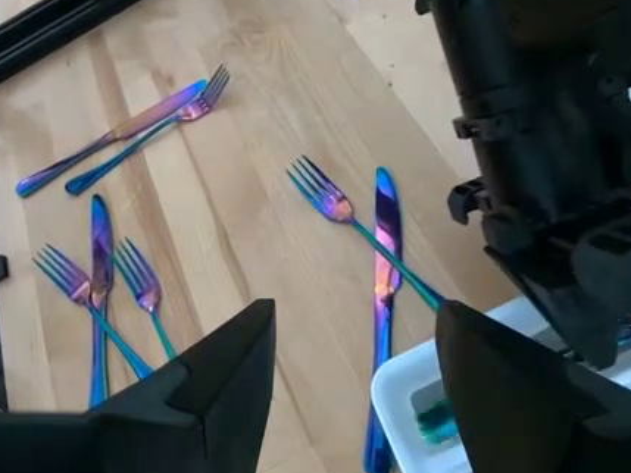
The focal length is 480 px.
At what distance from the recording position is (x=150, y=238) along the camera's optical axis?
0.431m

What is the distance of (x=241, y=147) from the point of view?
444 millimetres

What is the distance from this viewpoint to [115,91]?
524 mm

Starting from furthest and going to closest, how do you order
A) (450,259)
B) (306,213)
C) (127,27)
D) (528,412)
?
1. (127,27)
2. (306,213)
3. (450,259)
4. (528,412)

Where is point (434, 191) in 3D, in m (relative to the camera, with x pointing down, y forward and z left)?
(-0.035, 0.374, -0.094)

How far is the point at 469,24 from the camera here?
191 millimetres

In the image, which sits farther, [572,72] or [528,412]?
[572,72]

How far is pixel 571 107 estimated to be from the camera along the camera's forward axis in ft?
0.649

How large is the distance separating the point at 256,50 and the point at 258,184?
0.526 ft

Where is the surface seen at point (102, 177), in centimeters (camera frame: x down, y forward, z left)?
(-6.0, 47.8, 21.5)

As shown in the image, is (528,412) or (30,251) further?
(30,251)

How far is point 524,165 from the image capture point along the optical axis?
0.670 feet

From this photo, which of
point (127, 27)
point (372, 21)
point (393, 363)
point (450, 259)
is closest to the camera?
point (393, 363)

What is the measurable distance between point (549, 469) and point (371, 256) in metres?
0.304

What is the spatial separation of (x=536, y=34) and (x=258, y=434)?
0.542 feet

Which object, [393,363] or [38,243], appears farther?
[38,243]

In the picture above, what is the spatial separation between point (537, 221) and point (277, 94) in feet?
1.016

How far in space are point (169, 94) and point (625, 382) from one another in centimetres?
46.6

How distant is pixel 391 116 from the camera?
0.412m

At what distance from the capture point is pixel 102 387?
0.385 m

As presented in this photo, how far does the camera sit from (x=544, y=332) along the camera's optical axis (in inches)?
11.81

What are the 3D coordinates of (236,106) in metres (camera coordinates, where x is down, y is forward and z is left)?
(-0.128, 0.466, 0.078)

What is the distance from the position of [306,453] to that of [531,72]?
0.269 m
